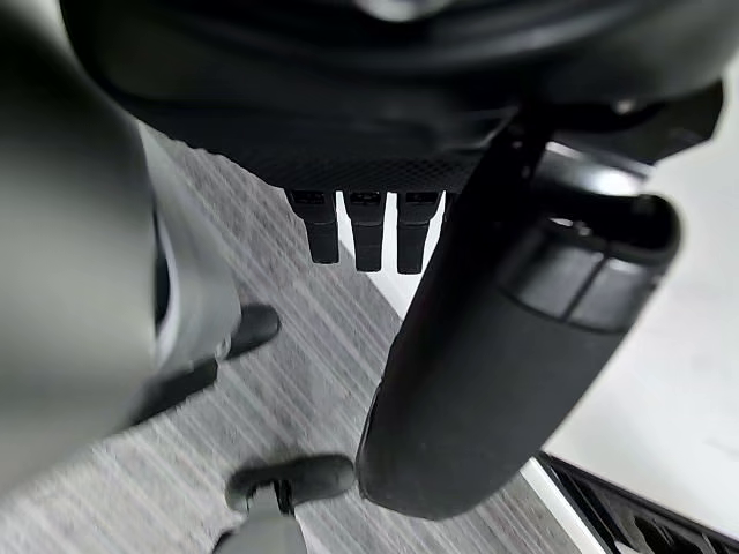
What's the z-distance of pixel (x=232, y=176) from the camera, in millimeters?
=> 542 mm.
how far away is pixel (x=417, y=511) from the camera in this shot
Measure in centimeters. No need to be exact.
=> 7 cm.
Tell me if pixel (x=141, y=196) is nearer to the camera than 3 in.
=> No.
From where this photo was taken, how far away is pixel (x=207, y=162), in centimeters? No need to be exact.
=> 54 cm.
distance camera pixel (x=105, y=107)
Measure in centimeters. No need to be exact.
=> 8 cm.
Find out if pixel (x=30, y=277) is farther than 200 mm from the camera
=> No.
